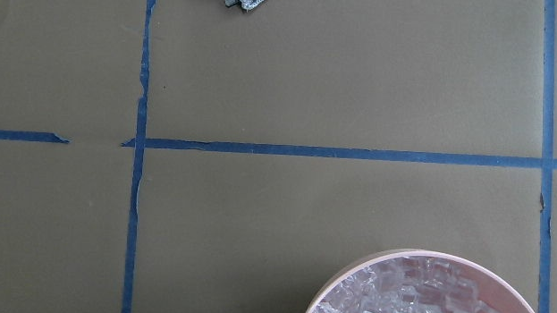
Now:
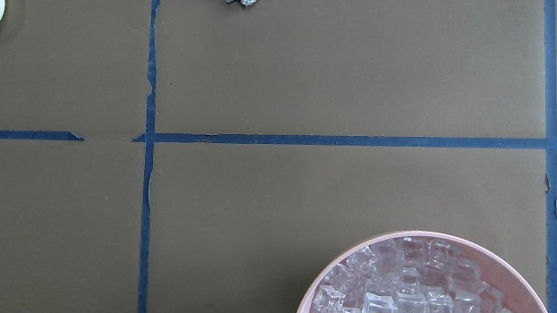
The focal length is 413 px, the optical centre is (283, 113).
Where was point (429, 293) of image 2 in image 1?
[427, 312]
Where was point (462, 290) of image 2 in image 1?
[460, 309]
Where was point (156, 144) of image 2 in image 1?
[146, 150]
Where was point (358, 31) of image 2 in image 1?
[360, 42]
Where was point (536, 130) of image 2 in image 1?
[533, 149]
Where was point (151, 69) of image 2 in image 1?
[144, 71]
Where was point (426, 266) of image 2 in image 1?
[425, 285]
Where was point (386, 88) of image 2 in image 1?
[387, 102]
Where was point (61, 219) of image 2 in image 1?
[40, 226]
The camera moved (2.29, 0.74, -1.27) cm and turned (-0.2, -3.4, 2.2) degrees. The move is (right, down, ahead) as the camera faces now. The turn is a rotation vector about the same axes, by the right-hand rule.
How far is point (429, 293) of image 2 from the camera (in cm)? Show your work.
Match in image 1: (427, 312)
Lens distortion: small
With the camera's turn undone = (427, 312) rotated by (0.2, 3.4, -2.2) degrees = (463, 309)
Shift in x = 463 - 429 = 34 px
Pixels from centre = 463 - 283 = 180 px
Depth = (focal length * move right - pixels from centre * move ahead) / shift = (413 * 2.29 - 180 * (-1.27)) / 34 = (945.77 - (-228.6)) / 34 = 1174.37 / 34 = 34.5 cm
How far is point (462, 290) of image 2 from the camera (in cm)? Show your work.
Match in image 1: (460, 309)
Lens distortion: small
With the camera's turn undone = (460, 309) rotated by (0.2, 3.4, -2.2) degrees = (497, 305)
Shift in x = 497 - 462 = 35 px
Pixels from centre = 497 - 283 = 214 px
Depth = (focal length * move right - pixels from centre * move ahead) / shift = (413 * 2.29 - 214 * (-1.27)) / 35 = (945.77 - (-271.78)) / 35 = 1217.55 / 35 = 34.8 cm
